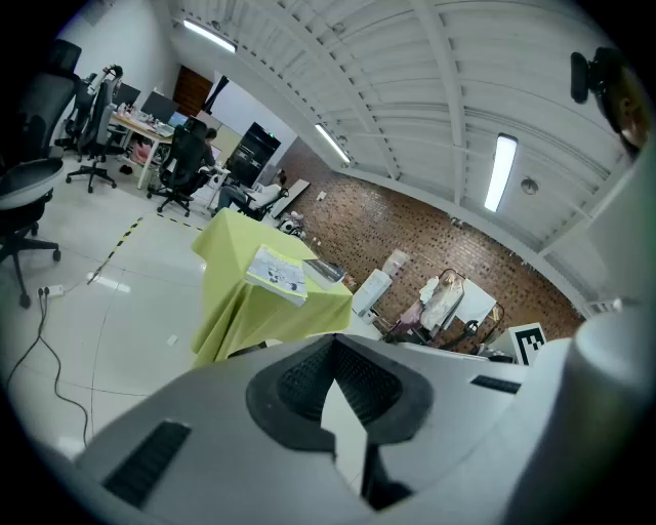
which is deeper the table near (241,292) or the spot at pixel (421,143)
The spot at pixel (421,143).
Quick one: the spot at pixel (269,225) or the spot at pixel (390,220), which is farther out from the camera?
The spot at pixel (269,225).
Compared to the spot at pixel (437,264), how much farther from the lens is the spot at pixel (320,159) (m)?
2.97 meters.
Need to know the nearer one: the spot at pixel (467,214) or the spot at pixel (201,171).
The spot at pixel (201,171).
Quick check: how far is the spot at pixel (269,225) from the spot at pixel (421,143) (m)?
3.97 meters.
